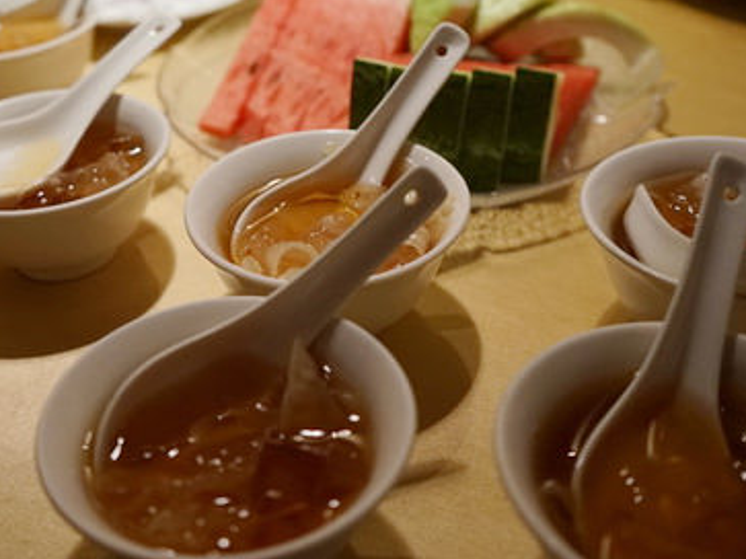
Operator: Can you tell how far the spoon in bowl at (673, 385) is from the camera?
1. 226 mm
2. 360 mm
Robot: 2
Operator: What is the depth value of the white serving bowl at (744, 377)?
1. 188 mm
2. 363 mm
3. 1358 mm
4. 702 mm
Robot: 2
Operator: Estimate the distance between the camera and the fruit platter at (373, 31).
1. 344 mm
2. 570 mm
Robot: 2
Operator: I'm trying to figure out if point (342, 17) or point (237, 531) is closer to the camera. Which?
1. point (237, 531)
2. point (342, 17)
Robot: 1
Operator: By how much does the camera's distance to point (7, 161) exceed its distance to point (255, 432)?
1. 412 mm
2. 229 mm
3. 127 mm
Robot: 3
